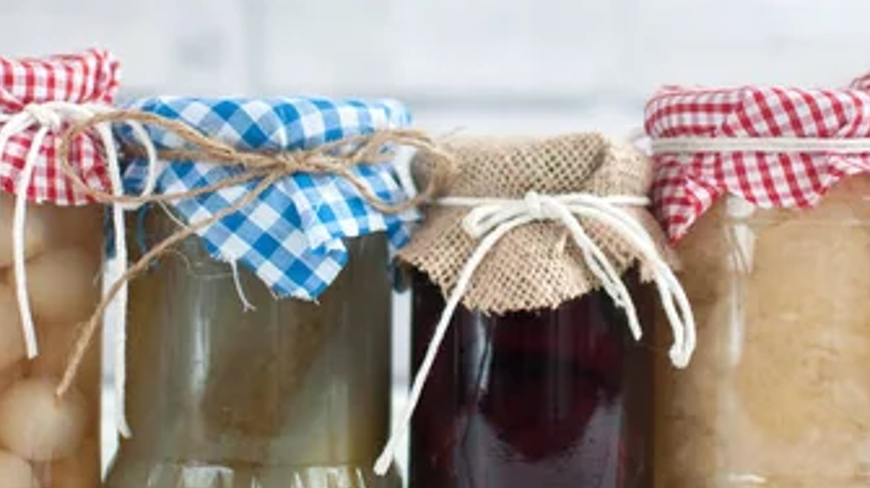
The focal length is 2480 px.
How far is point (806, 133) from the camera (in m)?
0.655
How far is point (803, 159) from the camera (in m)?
0.656
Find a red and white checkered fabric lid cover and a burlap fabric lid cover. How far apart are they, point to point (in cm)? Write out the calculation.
Red and white checkered fabric lid cover: at (793, 118), depth ≈ 65.4 cm
Burlap fabric lid cover: at (531, 245), depth ≈ 64.2 cm
Offset in the image plane ≈ 7.7 cm
Depth offset = 65.4 − 64.2 = 1.2 cm
Distance = √(offset in the image plane² + depth offset²) = √(7.7² + 1.2²) = 7.8 cm
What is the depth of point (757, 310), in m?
0.658
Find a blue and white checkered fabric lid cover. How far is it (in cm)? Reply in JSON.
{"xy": [292, 203], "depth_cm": 63.6}
